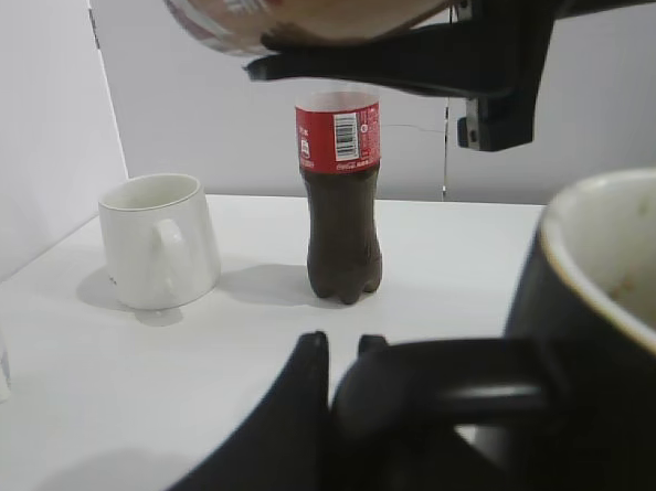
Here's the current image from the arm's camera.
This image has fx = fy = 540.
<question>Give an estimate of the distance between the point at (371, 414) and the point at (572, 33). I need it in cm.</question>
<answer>approx. 58.4 cm</answer>
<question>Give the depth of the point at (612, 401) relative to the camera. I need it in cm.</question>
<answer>approx. 6.4 cm</answer>
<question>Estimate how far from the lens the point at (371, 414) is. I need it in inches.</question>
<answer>approx. 2.8 in</answer>
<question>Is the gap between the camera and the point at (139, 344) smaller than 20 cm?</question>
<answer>no</answer>
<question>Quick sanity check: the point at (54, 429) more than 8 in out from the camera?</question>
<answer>yes</answer>
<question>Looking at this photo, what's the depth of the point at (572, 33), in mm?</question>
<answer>approx. 547 mm</answer>
